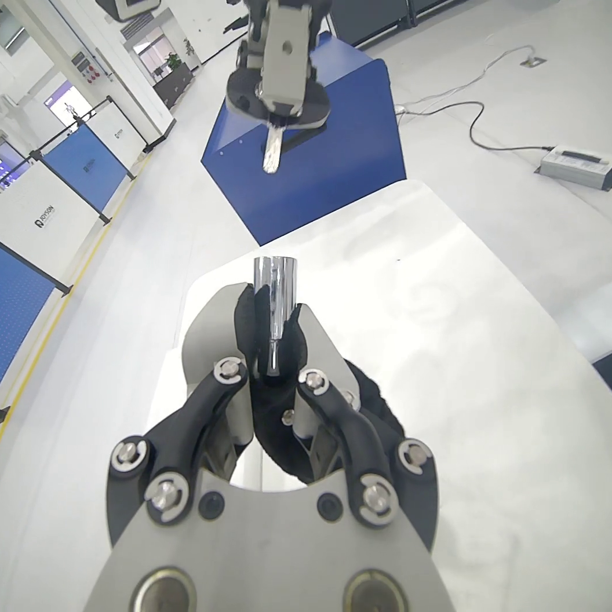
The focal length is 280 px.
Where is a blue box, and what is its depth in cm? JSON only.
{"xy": [324, 172], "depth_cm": 62.6}
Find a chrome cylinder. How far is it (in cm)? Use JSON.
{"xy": [276, 288], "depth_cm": 12.2}
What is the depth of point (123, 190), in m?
4.722
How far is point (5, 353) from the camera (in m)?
2.400
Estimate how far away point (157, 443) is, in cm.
7.4
